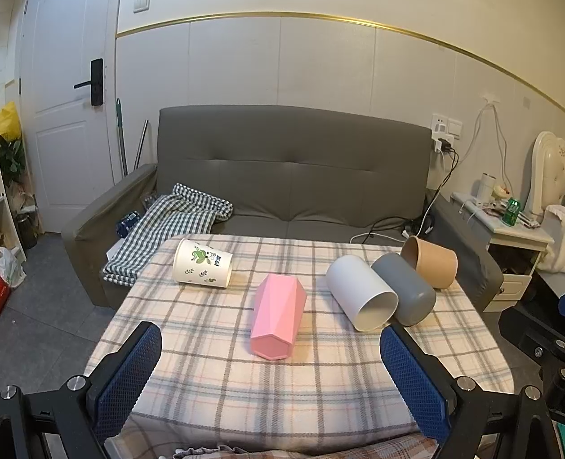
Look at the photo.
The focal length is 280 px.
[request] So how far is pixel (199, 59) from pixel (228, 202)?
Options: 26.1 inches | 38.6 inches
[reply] 26.1 inches
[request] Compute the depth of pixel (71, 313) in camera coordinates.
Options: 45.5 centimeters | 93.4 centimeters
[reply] 93.4 centimeters
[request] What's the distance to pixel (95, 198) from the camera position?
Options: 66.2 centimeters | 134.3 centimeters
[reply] 134.3 centimeters
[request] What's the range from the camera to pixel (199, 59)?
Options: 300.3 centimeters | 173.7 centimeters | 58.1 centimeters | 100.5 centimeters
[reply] 100.5 centimeters
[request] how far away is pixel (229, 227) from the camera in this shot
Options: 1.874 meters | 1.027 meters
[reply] 1.027 meters
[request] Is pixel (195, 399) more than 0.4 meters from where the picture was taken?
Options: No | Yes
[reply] No
